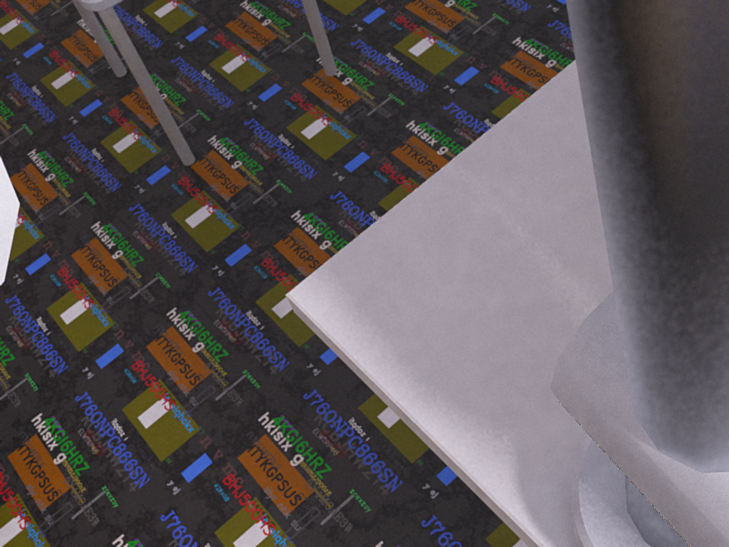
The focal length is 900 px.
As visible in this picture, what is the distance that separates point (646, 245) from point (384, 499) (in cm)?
130.2

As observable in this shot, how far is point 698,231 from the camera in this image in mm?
195

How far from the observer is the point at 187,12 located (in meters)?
2.265

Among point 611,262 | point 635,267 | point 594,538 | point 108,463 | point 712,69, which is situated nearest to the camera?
point 712,69

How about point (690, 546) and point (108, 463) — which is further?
point (108, 463)

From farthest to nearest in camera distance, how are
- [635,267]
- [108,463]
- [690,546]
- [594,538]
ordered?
[108,463], [594,538], [690,546], [635,267]

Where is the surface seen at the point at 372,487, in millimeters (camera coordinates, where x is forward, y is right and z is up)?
(1478, 13, -351)

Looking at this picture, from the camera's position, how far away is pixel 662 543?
444mm

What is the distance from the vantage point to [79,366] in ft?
5.680

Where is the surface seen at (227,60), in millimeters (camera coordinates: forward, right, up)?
(2135, -325, 506)

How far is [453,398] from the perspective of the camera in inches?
22.31

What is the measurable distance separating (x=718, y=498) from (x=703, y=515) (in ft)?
0.034

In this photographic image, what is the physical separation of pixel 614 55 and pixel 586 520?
0.361 meters

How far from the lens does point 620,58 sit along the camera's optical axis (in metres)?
0.162

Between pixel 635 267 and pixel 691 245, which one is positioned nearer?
pixel 691 245

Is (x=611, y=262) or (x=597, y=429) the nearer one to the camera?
(x=611, y=262)

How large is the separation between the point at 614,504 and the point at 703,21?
38.1cm

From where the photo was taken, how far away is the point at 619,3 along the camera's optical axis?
0.491ft

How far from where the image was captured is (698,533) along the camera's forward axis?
35.0cm

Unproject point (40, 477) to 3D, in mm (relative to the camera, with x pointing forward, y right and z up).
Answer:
(1614, -582, -366)

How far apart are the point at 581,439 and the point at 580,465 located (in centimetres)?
4.6

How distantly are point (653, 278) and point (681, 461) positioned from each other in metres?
0.145

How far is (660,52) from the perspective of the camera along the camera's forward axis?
0.153 meters
